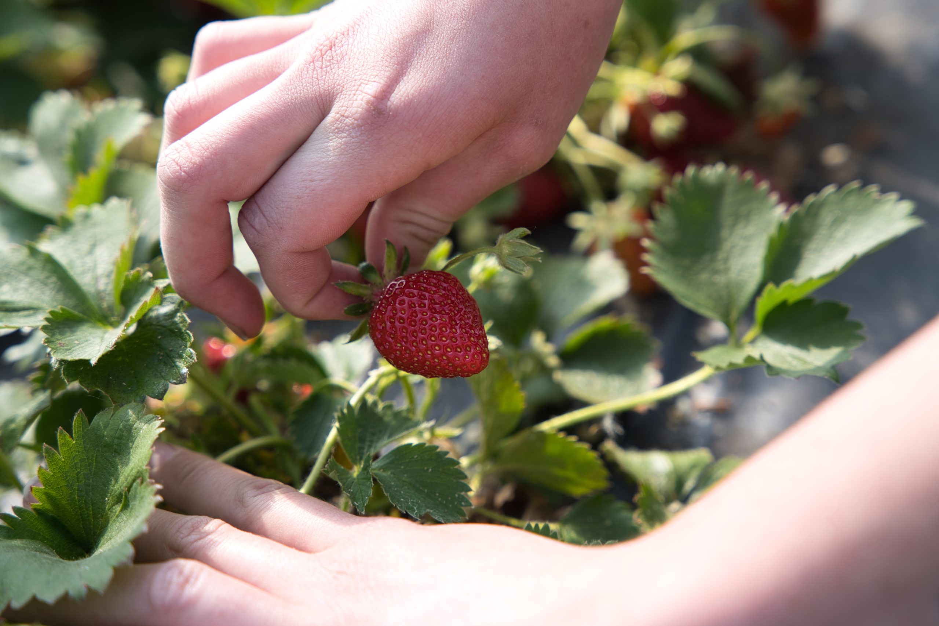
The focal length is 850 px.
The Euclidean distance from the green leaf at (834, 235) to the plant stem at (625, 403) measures 7.6 cm.
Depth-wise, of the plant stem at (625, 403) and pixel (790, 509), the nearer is pixel (790, 509).
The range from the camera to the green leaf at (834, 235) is 24.2 cm.
